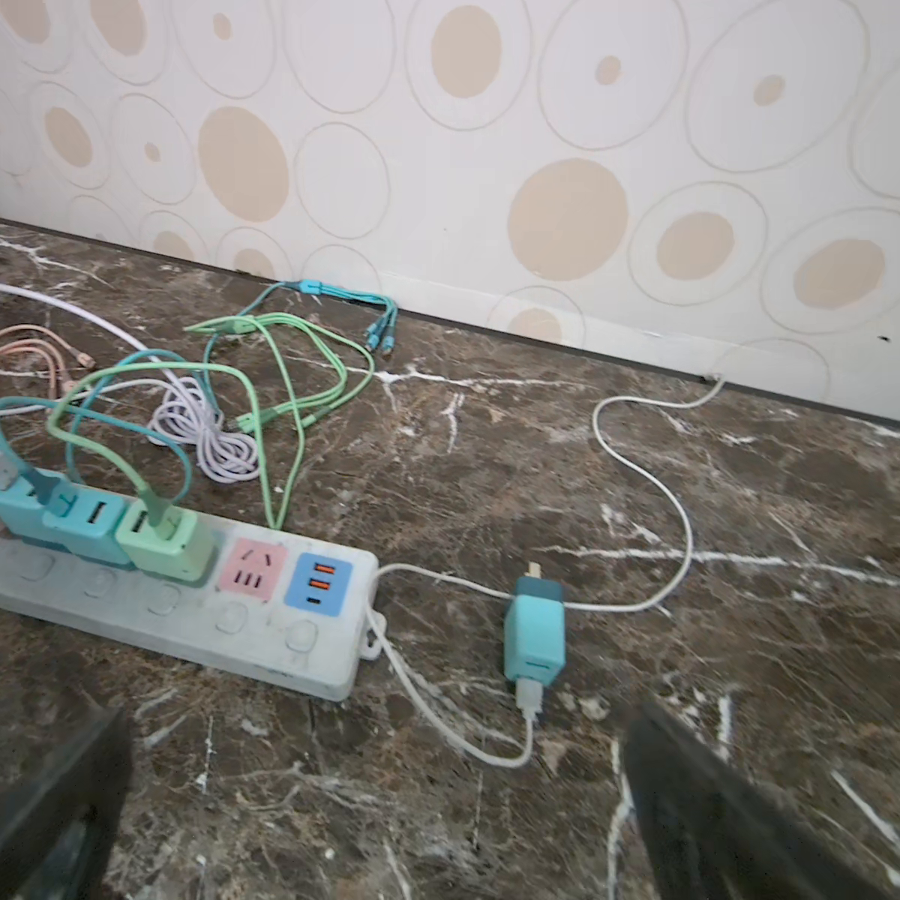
Q1. Starting your eye at the teal plug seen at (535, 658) in the image and moving it to the long white power strip, does your gaze move left or right?
A1. left

Q2. Would a block dropped immediately to the image-left of the teal plug crowd the space between the teal plug and the long white power strip?
A2. yes

